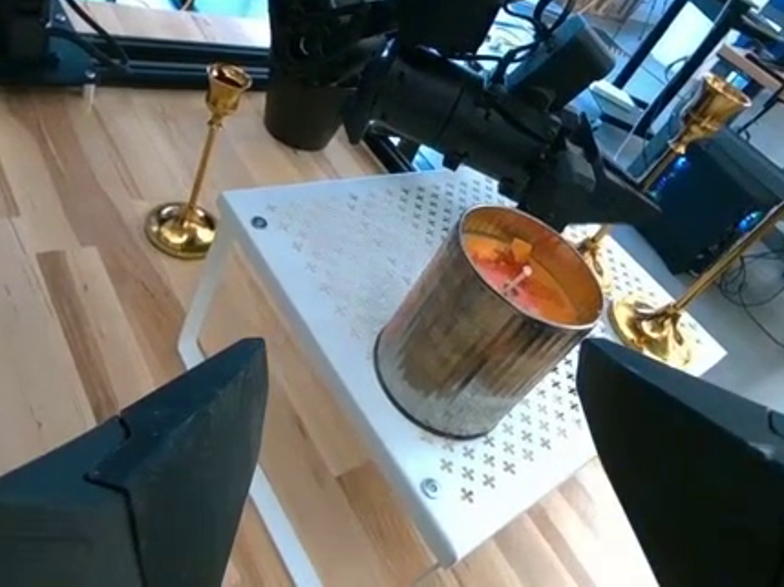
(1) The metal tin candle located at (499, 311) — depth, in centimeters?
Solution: From the lens, the metal tin candle located at (499, 311) is about 23.8 centimeters away.
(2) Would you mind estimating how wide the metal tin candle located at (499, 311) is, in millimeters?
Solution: A gripper closing on the metal tin candle located at (499, 311) needs an opening of about 71 millimeters.
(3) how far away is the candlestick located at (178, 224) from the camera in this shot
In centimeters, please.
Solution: The camera sees the candlestick located at (178, 224) at a depth of 51.7 centimeters.
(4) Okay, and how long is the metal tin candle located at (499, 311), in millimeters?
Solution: The physical length of the metal tin candle located at (499, 311) comes to roughly 115 millimeters.
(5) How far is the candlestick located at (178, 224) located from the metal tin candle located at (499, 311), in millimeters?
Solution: Between the candlestick located at (178, 224) and the metal tin candle located at (499, 311), the distance is 361 millimeters.
